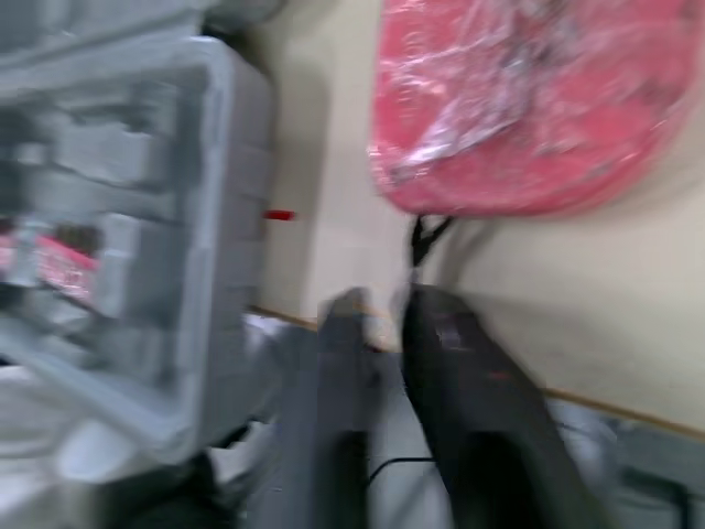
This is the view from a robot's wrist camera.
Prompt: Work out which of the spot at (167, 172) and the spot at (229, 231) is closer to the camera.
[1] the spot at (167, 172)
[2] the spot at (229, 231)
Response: 2

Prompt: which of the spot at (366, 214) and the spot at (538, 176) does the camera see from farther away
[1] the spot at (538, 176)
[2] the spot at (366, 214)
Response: 2

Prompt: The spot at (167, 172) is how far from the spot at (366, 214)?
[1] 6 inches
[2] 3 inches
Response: 2

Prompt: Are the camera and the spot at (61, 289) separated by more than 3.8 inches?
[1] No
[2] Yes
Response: 2

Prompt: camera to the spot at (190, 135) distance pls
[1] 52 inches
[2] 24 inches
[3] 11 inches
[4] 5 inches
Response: 4

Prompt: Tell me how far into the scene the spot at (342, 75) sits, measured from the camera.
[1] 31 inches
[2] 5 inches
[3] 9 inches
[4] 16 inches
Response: 2

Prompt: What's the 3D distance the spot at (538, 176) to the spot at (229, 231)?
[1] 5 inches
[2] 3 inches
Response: 2

